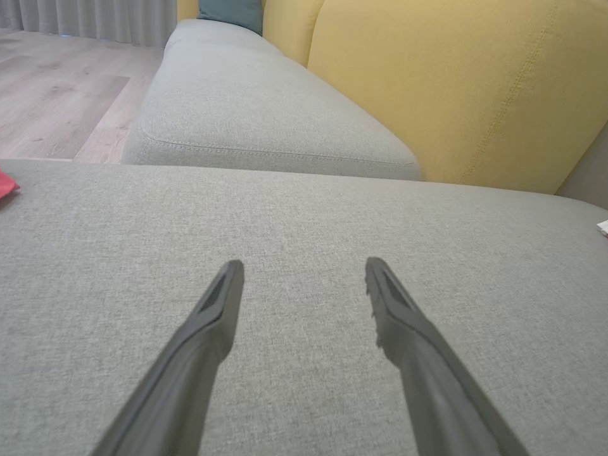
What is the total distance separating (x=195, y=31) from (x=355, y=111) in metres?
1.22

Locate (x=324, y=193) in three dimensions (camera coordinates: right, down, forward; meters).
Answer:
(0.021, -0.036, 0.326)

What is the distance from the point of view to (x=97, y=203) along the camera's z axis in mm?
239

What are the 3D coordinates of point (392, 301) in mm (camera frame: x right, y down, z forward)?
(24, 20, 83)

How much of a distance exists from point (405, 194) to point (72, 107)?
160.3 cm

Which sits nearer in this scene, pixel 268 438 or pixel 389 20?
pixel 268 438

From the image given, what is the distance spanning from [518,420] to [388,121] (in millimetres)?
770

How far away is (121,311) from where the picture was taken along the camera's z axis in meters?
0.16

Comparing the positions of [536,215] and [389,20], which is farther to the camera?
[389,20]

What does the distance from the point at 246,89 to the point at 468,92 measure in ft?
1.45

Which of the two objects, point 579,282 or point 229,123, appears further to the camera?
point 229,123

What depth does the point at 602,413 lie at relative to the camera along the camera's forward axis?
165mm

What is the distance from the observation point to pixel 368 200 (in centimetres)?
32.9

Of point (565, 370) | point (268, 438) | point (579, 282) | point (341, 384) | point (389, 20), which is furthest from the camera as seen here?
point (389, 20)

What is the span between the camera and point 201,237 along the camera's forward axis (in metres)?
0.22

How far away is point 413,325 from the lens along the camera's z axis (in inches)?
2.93

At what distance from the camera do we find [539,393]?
168mm

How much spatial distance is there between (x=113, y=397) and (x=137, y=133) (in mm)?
468

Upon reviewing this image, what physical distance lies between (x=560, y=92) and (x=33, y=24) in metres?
3.85

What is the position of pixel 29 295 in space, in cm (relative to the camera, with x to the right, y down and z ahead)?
(-14.6, 3.6, 15.8)

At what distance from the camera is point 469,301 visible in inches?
8.56

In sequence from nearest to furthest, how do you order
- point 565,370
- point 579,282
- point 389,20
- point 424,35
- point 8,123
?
point 565,370, point 579,282, point 424,35, point 389,20, point 8,123

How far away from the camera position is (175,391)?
6.0 cm
